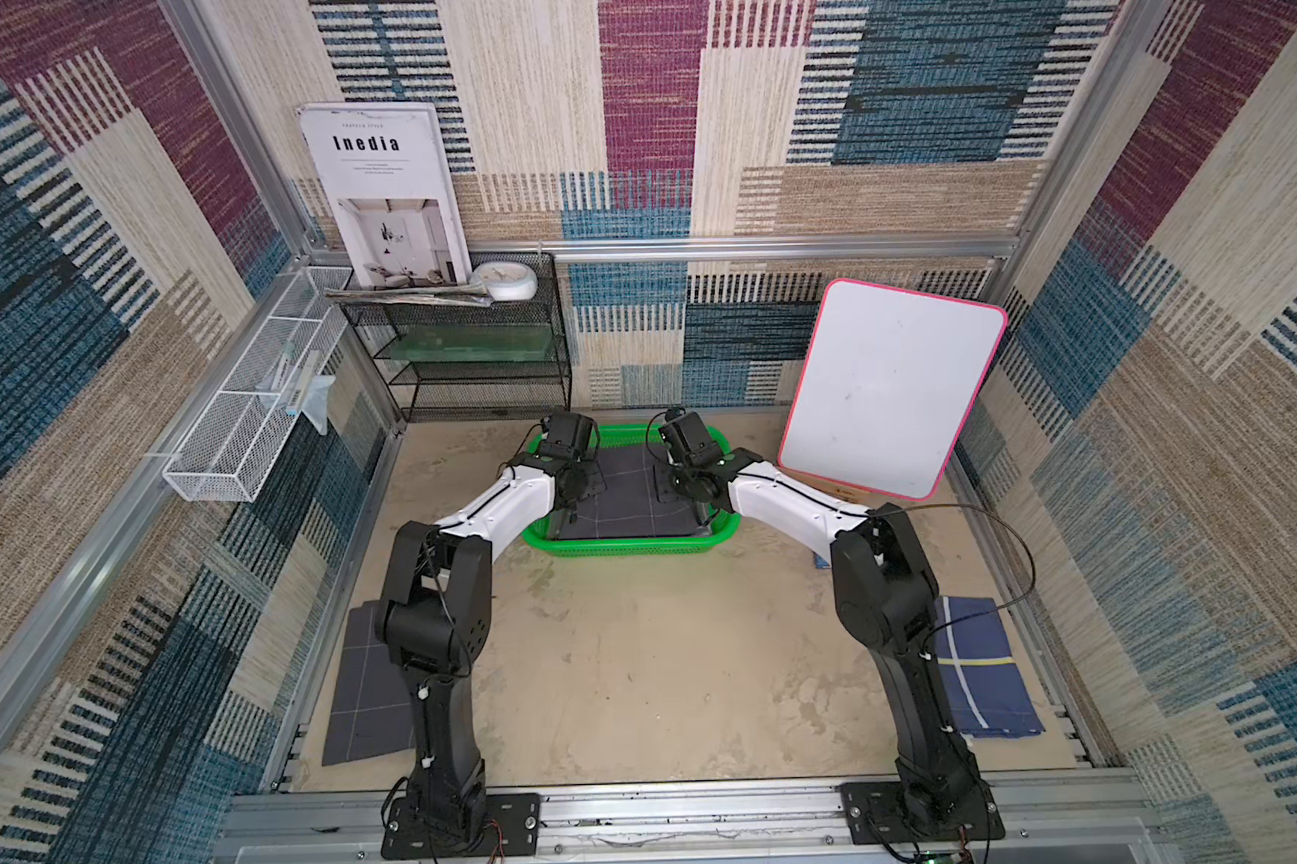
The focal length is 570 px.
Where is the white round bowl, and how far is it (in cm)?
(504, 281), 91.0 cm
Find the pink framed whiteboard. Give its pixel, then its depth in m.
(892, 374), 0.940 m
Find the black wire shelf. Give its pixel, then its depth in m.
(505, 360), 0.948 m
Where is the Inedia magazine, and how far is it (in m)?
(404, 229), 0.846 m
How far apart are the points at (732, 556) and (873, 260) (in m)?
0.581
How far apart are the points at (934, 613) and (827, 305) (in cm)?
52.5
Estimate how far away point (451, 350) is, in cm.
94.6
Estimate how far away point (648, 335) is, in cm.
112.6
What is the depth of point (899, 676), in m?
0.607
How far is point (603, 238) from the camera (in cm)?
95.9
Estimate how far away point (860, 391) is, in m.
0.961
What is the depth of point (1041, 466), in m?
0.947
